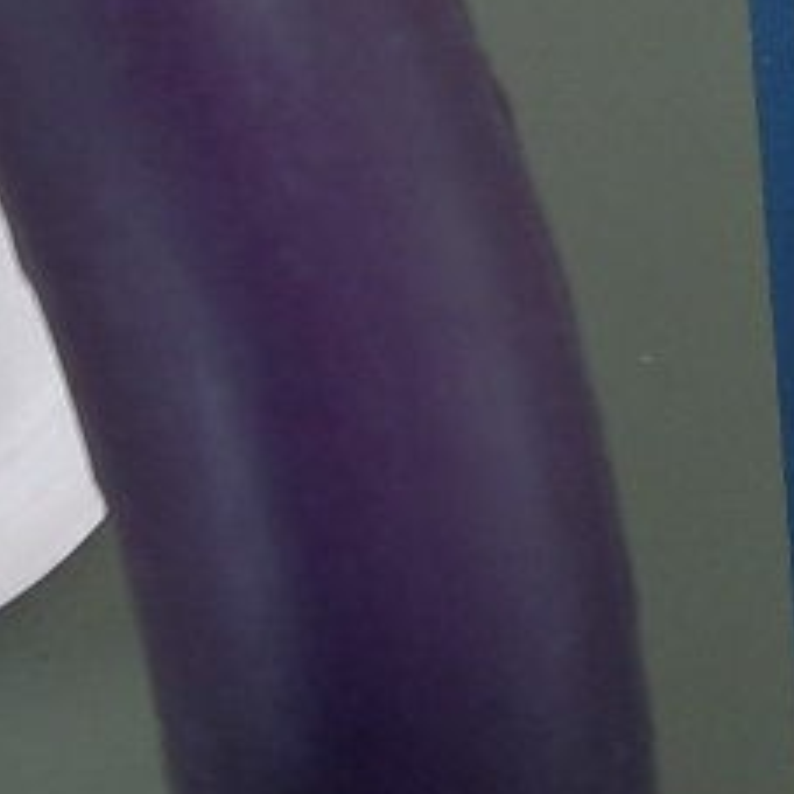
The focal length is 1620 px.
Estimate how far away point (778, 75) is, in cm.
33.7
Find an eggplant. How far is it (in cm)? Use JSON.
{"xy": [225, 85], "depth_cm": 10.7}
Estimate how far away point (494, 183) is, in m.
0.12
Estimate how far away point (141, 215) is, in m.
0.11
